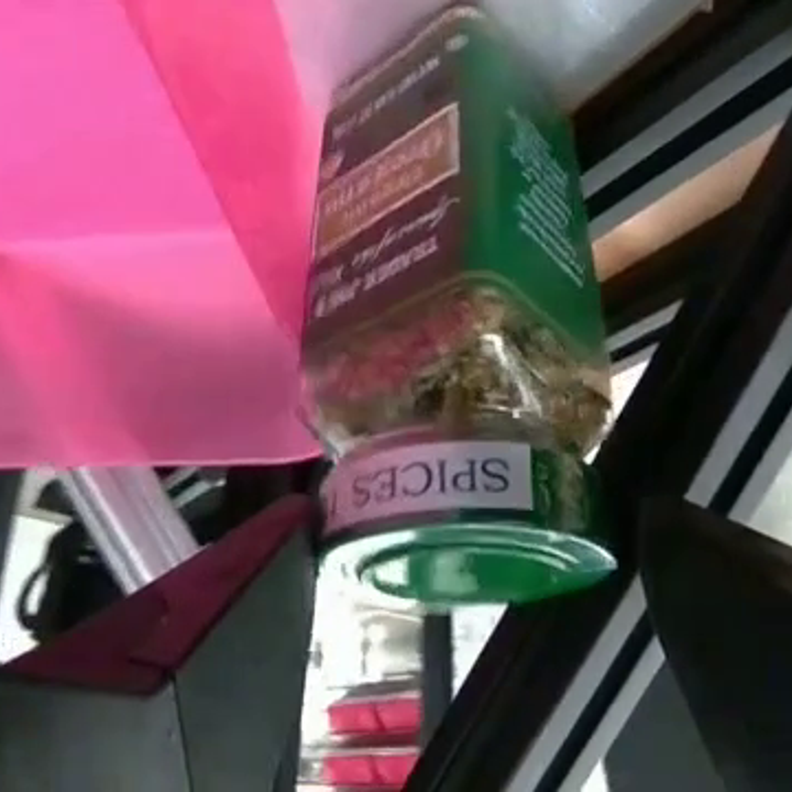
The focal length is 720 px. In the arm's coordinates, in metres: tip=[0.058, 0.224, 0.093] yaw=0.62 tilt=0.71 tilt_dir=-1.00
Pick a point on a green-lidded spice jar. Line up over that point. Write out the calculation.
Green-lidded spice jar: pixel (452, 287)
Where the gripper would land: (490, 519)
Error right in the image ≈ -0.007 m
Error up in the image ≈ 0.027 m
Image right, in the arm's axes = (cos(yaw), sin(yaw)) = (cos(0.62), sin(0.62)) = (0.814, 0.581)
Image up, in the arm's axes = (-sin(yaw), cos(yaw)) = (-0.581, 0.814)
Move = error right × image right + error up × image up = -0.007 × (0.814, 0.581) + 0.027 × (-0.581, 0.814) = (-0.021, 0.018) m
Target = tip + move = (0.058, 0.224) + (-0.021, 0.018) = (0.037, 0.242) m
Distance to move = √((-0.021)² + 0.018²) = 0.028 m
Lined up before moving (within 0.02 m)? 0.028 ≥ 0.02, so no
